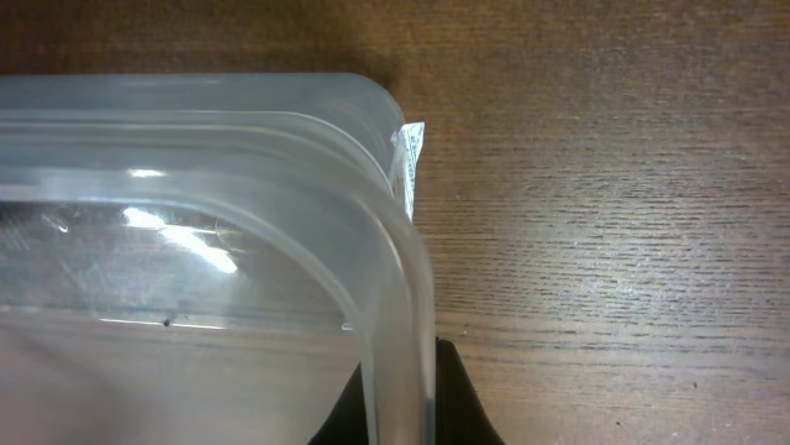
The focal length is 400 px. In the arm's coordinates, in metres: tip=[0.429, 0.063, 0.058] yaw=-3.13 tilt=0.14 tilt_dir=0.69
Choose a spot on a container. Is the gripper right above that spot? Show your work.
Container: at (215, 267)
Where the gripper would land: (411, 228)
Gap right in the picture ≈ -0.082 m
Gap up in the picture ≈ -0.024 m
Picture right, in the arm's axes = (cos(yaw), sin(yaw)) = (cos(-3.13), sin(-3.13)) = (-1.000, -0.012)
Picture up, in the arm's axes = (-sin(yaw), cos(yaw)) = (0.012, -1.000)
Move = gap right × picture right + gap up × picture up = -0.082 × (-1.000, -0.012) + (-0.024) × (0.012, -1.000) = (0.082, 0.025) m
Target = tip + move = (0.429, 0.063) + (0.082, 0.025) = (0.511, 0.088) m
Length of the move = √(0.082² + 0.025²) = 0.086 m
Lined up (within 0.02 m)? 0.086 ≥ 0.02, so no
